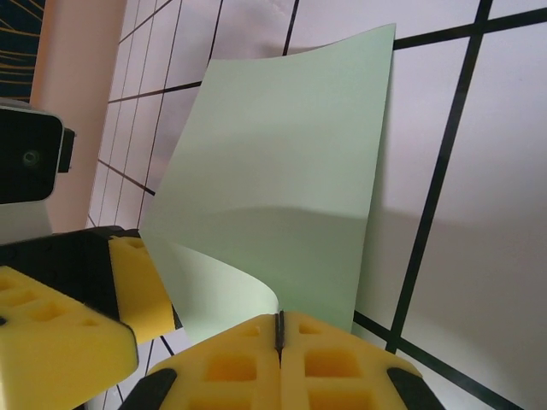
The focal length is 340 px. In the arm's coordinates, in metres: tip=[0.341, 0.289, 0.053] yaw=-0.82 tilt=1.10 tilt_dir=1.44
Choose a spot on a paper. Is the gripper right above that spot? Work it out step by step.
Paper: at (284, 183)
Spot straight below the gripper: (372, 326)
Offset right in the image ≈ -0.036 m
Offset up in the image ≈ 0.062 m
Image right, in the arm's axes = (cos(yaw), sin(yaw)) = (cos(-0.82), sin(-0.82)) = (0.682, -0.731)
Image up, in the arm's axes = (-sin(yaw), cos(yaw)) = (0.731, 0.682)
Move = offset right * image right + offset up * image up = -0.036 * (0.682, -0.731) + 0.062 * (0.731, 0.682) = (0.021, 0.069) m
Target = tip + move = (0.341, 0.289) + (0.021, 0.069) = (0.362, 0.358) m
Distance to move = sqrt(0.021^2 + 0.069^2) = 0.072 m
Lined up (within 0.02 m)? 0.072 >= 0.02, so no
